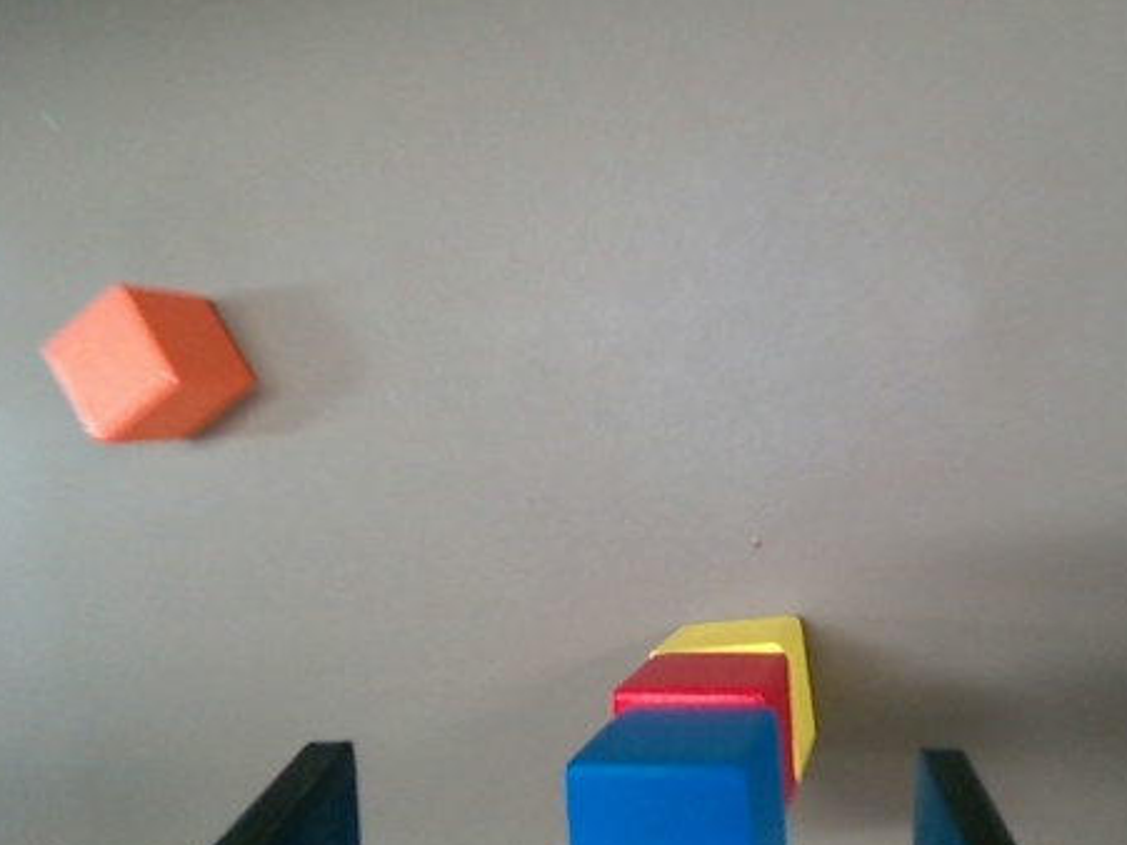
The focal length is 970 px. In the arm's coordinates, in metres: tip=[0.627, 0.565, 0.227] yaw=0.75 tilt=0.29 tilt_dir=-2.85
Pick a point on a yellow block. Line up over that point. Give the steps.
Yellow block: at (773, 633)
Spot straight below the gripper: (830, 579)
Offset right in the image ≈ -0.018 m
Offset up in the image ≈ -0.018 m
Image right, in the arm's axes = (cos(yaw), sin(yaw)) = (cos(0.75), sin(0.75)) = (0.732, 0.682)
Image up, in the arm's axes = (-sin(yaw), cos(yaw)) = (-0.682, 0.732)
Move = offset right * image right + offset up * image up = -0.018 * (0.732, 0.682) + (-0.018) * (-0.682, 0.732) = (-0.001, -0.025) m
Goal = tip + move = (0.627, 0.565) + (-0.001, -0.025) = (0.626, 0.540) m
Length of the move = sqrt((-0.001)^2 + (-0.025)^2) = 0.025 m
Lined up to begin with (within 0.02 m)? 0.025 >= 0.02, so no
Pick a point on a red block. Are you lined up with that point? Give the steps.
Red block: at (673, 681)
Spot straight below the gripper: (830, 579)
Offset right in the image ≈ -0.038 m
Offset up in the image ≈ -0.020 m
Image right, in the arm's axes = (cos(yaw), sin(yaw)) = (cos(0.75), sin(0.75)) = (0.732, 0.682)
Image up, in the arm's axes = (-sin(yaw), cos(yaw)) = (-0.682, 0.732)
Move = offset right * image right + offset up * image up = -0.038 * (0.732, 0.682) + (-0.020) * (-0.682, 0.732) = (-0.014, -0.041) m
Goal = tip + move = (0.627, 0.565) + (-0.014, -0.041) = (0.613, 0.524) m
Length of the move = sqrt((-0.014)^2 + (-0.041)^2) = 0.043 m
Lined up (within 0.02 m)? 0.043 >= 0.02, so no
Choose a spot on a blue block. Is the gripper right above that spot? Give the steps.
Blue block: at (673, 793)
Spot straight below the gripper: (830, 579)
Offset right in the image ≈ -0.017 m
Offset up in the image ≈ -0.030 m
Image right, in the arm's axes = (cos(yaw), sin(yaw)) = (cos(0.75), sin(0.75)) = (0.732, 0.682)
Image up, in the arm's axes = (-sin(yaw), cos(yaw)) = (-0.682, 0.732)
Move = offset right * image right + offset up * image up = -0.017 * (0.732, 0.682) + (-0.030) * (-0.682, 0.732) = (0.008, -0.034) m
Goal = tip + move = (0.627, 0.565) + (0.008, -0.034) = (0.635, 0.531) m
Length of the move = sqrt(0.008^2 + (-0.034)^2) = 0.035 m
Lined up (within 0.02 m)? 0.035 >= 0.02, so no
